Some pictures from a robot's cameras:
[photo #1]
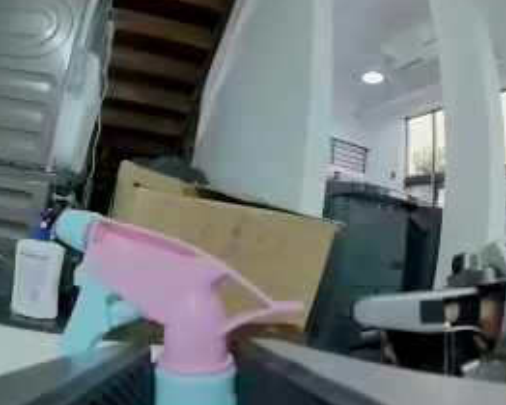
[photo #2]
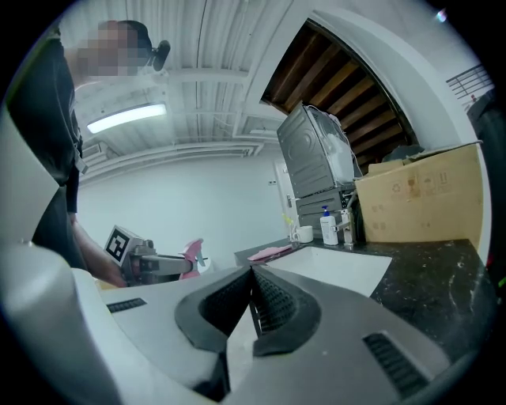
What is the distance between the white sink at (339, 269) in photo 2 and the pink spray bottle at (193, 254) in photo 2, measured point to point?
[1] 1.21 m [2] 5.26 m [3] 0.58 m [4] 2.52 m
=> 3
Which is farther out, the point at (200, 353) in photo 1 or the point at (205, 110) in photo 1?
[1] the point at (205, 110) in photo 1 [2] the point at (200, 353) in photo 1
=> 1
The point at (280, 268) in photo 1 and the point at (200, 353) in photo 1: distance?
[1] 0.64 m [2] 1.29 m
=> 1
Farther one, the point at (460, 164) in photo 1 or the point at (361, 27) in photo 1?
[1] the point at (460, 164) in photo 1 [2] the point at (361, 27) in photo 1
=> 2
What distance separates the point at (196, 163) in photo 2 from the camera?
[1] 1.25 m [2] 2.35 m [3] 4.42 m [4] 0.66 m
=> 2
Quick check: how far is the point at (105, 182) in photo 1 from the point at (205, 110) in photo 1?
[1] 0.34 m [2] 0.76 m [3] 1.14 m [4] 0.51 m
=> 3
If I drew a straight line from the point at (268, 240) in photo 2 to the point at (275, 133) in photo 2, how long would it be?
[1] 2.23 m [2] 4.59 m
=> 1
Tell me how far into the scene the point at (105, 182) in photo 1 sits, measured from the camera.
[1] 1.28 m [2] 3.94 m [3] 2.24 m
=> 3
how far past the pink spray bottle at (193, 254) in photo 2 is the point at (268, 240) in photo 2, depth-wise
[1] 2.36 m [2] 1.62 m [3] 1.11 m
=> 1
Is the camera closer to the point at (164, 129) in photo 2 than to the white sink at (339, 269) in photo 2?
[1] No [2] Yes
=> 1
